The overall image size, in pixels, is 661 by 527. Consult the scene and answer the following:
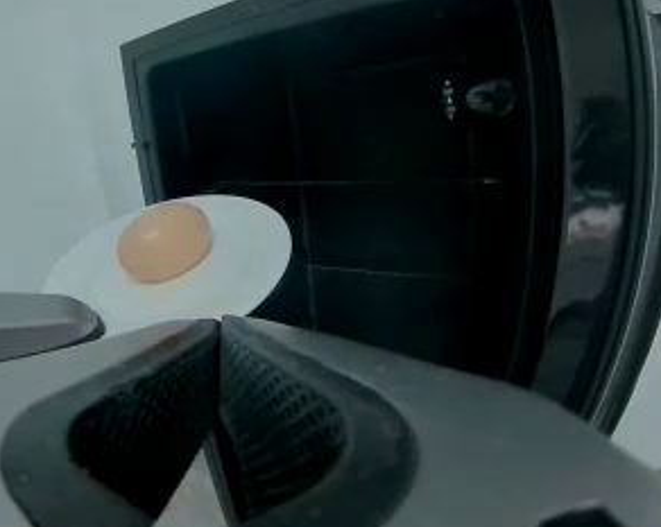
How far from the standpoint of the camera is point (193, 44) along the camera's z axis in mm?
239

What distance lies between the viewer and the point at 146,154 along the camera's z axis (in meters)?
0.306

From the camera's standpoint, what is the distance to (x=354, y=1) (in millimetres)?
192

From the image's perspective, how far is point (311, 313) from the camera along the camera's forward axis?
2.352 feet

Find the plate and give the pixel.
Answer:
[229, 261]

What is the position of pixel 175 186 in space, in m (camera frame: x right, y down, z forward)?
(-0.164, -0.077, 0.336)

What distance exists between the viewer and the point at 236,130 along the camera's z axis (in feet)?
1.364

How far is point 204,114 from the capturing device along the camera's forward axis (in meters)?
0.355

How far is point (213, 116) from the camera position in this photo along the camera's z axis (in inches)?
14.55

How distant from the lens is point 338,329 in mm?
712

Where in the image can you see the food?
[164,243]

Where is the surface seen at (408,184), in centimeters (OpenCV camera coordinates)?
(12.3, -11.6, 53.9)
